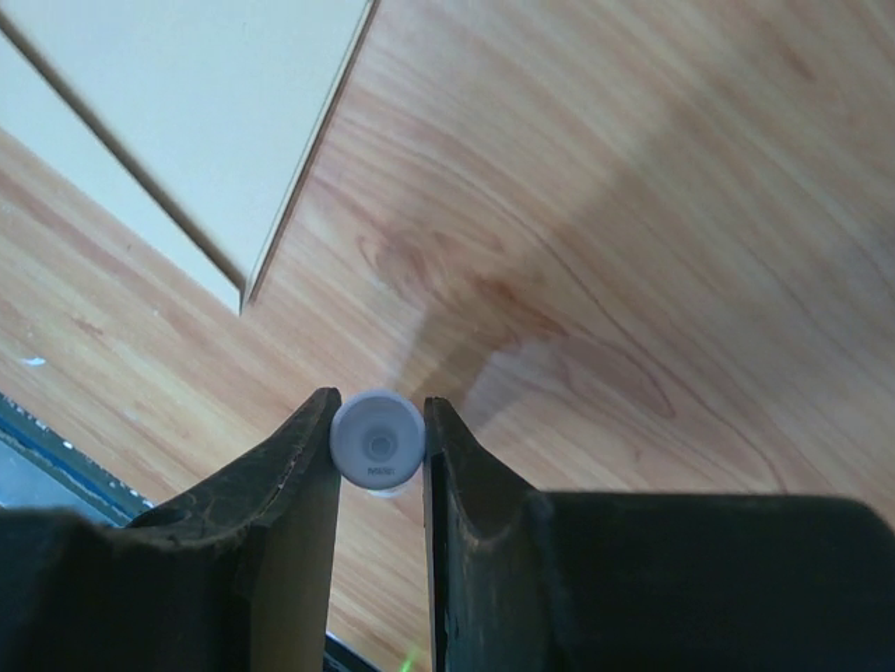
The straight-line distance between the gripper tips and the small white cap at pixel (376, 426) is 3.1 centimeters.
